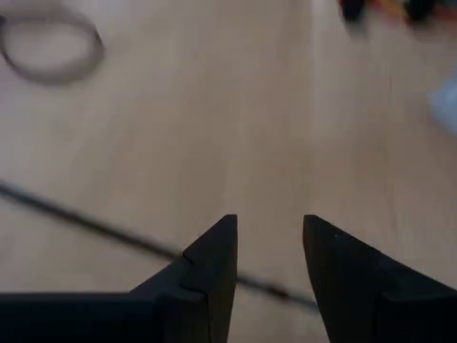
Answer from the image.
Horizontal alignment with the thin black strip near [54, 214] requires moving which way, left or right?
Going by the photo, left.

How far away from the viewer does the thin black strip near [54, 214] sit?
Approximately 5.4 in.

